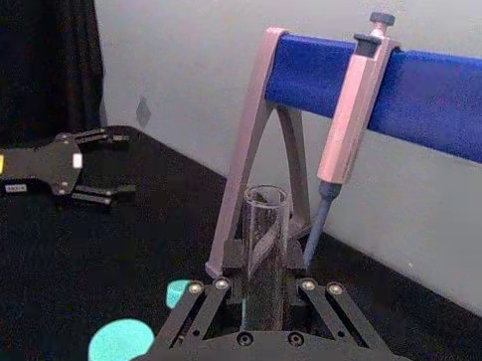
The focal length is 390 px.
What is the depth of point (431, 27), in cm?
38.6
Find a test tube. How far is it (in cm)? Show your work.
Location: (264, 211)
Endpoints: (245, 257), (285, 258)
Size in pixels = √((285 - 245)² + (258 - 257)²) = 40 px
Actual size ≈ 1.4 cm
Distance = focal length × actual size / size in pixels = 390 × 1.4 / 40 = 13.7 cm
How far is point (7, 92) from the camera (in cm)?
91.4
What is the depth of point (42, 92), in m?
0.96
